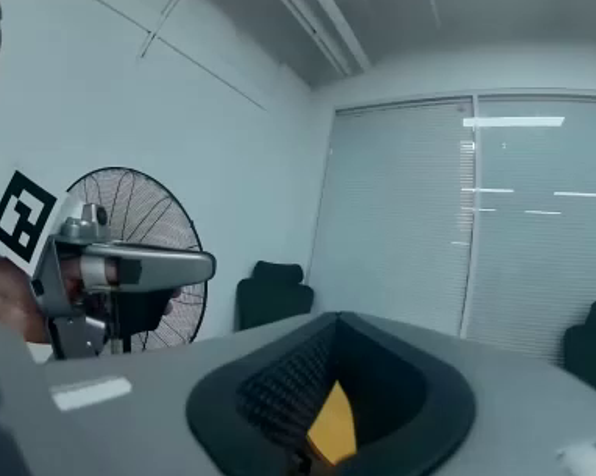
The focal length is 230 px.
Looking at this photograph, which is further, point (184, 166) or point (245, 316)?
point (245, 316)

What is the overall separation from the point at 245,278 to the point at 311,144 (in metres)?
1.192

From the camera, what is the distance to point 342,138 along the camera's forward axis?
5.654ft

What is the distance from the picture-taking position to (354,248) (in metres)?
1.599

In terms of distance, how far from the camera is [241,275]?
1.677 metres

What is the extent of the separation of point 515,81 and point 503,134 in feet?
1.403

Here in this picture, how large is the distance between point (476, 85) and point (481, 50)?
1.112 feet

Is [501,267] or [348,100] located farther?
[348,100]

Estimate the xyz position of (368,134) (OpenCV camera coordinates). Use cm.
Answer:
(52.0, -76.7, 158.7)

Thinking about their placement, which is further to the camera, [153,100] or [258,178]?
[258,178]

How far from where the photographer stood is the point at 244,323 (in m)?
1.597

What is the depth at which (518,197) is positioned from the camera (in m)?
0.973

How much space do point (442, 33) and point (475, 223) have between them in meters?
1.558

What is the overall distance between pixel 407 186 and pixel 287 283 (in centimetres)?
108.0

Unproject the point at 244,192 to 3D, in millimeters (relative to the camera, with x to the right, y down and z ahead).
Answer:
(-374, -304, 1603)

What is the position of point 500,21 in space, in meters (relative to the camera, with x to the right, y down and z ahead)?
(1.500, -1.629, 0.913)

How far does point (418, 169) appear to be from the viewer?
1.353m

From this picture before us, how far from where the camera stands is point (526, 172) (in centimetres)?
93.9

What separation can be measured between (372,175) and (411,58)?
3.407 ft

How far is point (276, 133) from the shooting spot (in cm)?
172.6

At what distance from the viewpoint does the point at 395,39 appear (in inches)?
57.16
